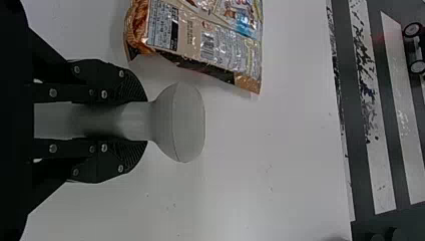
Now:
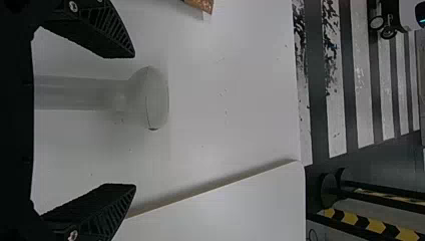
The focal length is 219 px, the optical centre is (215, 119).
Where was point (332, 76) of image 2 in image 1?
[371, 123]
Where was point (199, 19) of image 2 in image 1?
[247, 98]
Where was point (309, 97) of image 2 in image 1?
[347, 146]
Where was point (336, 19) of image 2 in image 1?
[371, 65]
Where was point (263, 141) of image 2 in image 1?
[310, 218]
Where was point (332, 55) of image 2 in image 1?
[370, 101]
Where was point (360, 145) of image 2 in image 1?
[412, 200]
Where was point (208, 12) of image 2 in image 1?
[256, 93]
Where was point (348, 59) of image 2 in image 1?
[388, 105]
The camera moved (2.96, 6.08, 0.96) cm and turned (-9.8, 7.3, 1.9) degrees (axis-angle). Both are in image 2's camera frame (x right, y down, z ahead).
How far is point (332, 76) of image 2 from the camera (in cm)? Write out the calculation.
In image 1: (371, 123)
Lens distortion: small
With the camera's turn undone = (371, 123) rotated by (9.8, -7.3, -1.9) degrees = (333, 82)
Shift in y = 82 − 76 = 6 px, too small to triangulate
Depth ≈ 223.8 cm
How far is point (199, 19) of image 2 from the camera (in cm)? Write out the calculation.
In image 1: (247, 98)
Lens distortion: small
With the camera's turn undone = (247, 98) rotated by (9.8, -7.3, -1.9) degrees = (218, 59)
Shift in y = 59 − 19 = 40 px
Pixels from centre = 59 − 119 = -60 px
Depth = (focal length × move down − pixels from centre × move ahead) ÷ shift = (219 × 6.08 − (-60) × 0.96) ÷ 40 = (1331.52 − (-57.6)) ÷ 40 = 1389.12 ÷ 40 = 34.7 cm
